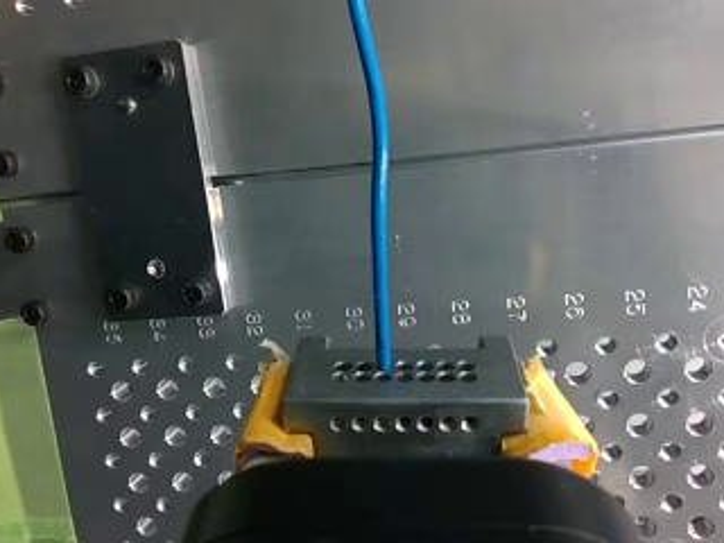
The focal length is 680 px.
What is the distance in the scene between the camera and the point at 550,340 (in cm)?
24.2

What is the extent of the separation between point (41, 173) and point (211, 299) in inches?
3.28

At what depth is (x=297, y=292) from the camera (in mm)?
258

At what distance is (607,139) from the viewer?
22.4 cm

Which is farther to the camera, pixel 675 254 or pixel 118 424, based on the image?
pixel 118 424

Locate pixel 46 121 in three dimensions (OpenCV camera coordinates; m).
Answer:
(-0.119, -0.057, 0.267)

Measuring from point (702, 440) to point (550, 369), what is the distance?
5.8cm

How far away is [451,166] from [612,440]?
0.11m

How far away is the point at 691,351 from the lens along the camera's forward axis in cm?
23.1

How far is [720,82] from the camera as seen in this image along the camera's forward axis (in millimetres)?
214

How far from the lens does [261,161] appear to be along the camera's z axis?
0.25 metres

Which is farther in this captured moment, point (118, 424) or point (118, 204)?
point (118, 424)

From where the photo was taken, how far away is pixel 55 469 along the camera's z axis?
0.973ft

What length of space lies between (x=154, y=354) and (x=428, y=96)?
0.15m

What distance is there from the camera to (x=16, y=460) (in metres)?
0.30

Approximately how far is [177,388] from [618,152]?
7.42 inches

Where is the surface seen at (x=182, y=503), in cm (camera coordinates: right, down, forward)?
(-7.5, 9.7, 28.6)

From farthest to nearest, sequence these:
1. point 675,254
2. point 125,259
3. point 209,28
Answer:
point 125,259, point 209,28, point 675,254

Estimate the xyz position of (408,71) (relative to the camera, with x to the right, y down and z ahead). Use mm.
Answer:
(16, -68, 234)

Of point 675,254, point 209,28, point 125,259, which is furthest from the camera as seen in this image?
point 125,259

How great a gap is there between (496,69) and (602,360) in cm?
10.8

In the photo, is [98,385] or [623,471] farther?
[98,385]

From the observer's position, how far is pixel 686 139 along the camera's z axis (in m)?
0.22
